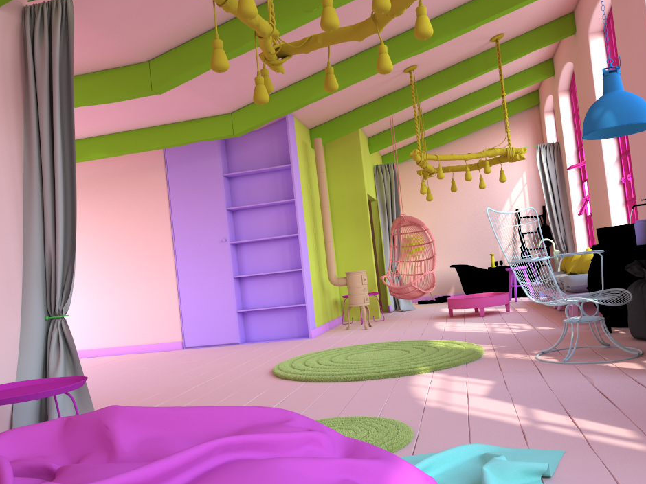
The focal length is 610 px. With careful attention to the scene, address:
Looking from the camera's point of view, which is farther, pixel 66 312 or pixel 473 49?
pixel 473 49

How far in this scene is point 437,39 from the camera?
23.0ft

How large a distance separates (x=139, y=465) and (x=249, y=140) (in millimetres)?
7295

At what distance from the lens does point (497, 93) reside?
1076 centimetres

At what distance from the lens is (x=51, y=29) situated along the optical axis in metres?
3.97

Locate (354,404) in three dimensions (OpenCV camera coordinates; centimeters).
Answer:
(20, 103, 384)

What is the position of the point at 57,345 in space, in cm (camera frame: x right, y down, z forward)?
(-161, 63, 369)

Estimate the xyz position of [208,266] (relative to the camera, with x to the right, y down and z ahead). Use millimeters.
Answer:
(-1576, 332, 8386)

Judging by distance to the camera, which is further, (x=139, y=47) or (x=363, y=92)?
(x=363, y=92)

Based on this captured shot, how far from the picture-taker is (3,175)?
3615 mm

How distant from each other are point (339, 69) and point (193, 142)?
2052mm

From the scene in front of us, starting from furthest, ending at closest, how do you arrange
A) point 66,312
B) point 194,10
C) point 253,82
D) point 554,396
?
point 253,82
point 194,10
point 66,312
point 554,396

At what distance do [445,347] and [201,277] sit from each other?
13.3 feet

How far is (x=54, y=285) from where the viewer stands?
3.75 meters

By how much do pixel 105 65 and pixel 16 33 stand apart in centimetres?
169

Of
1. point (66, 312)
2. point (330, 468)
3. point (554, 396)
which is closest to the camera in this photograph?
point (330, 468)

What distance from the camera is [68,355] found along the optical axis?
3.74m

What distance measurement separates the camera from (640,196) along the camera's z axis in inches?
254

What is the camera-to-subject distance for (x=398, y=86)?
8.98 meters

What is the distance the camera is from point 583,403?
3.27 metres

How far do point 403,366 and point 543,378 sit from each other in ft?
3.72

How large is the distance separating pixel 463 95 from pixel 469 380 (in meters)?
7.64
